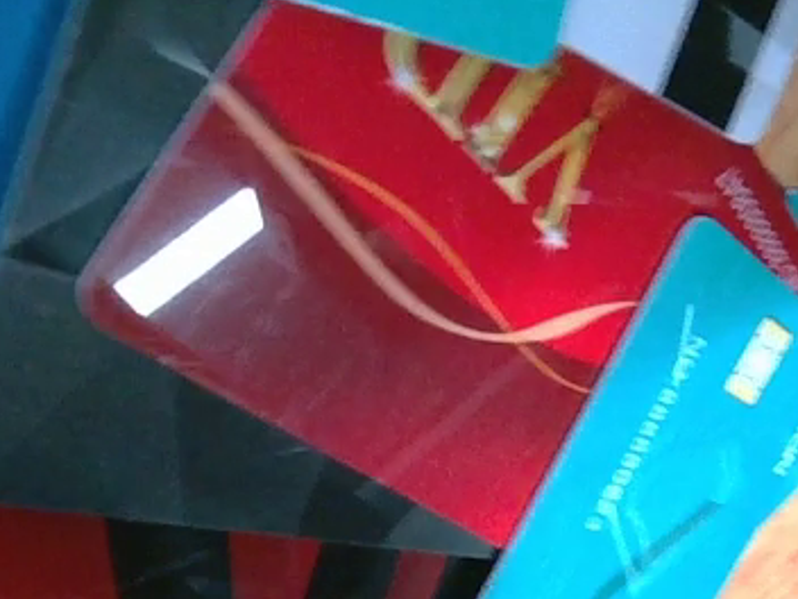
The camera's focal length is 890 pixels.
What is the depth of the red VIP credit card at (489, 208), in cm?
8.2
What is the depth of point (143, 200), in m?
0.066
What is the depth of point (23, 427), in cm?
6.8
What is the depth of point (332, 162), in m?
0.072
